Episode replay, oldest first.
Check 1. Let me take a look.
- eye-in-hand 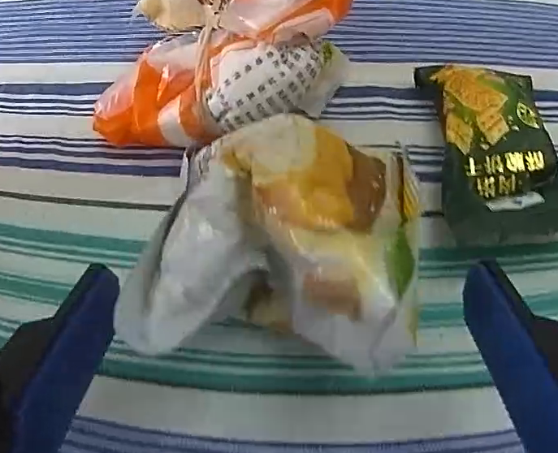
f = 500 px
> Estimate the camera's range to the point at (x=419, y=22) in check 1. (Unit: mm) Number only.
215
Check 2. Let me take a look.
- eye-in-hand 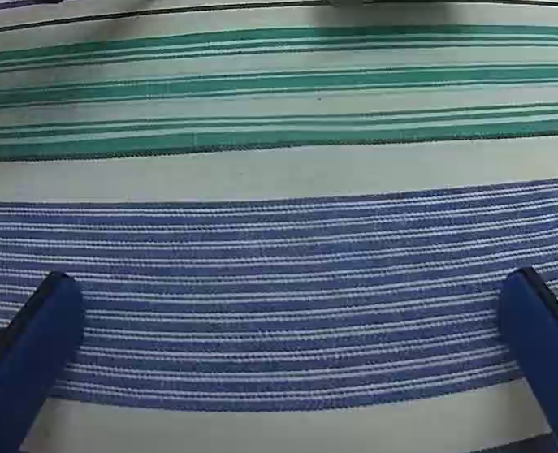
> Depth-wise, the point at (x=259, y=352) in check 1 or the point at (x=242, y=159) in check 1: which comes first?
point at (x=242, y=159) in check 1
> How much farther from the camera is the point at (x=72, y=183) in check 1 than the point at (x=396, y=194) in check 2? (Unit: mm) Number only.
54
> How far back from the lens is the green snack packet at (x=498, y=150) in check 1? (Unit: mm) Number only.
162
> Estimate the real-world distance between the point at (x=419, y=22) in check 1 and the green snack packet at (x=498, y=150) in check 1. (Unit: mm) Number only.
88
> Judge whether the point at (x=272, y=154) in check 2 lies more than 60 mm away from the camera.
yes
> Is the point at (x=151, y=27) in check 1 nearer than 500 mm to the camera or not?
yes
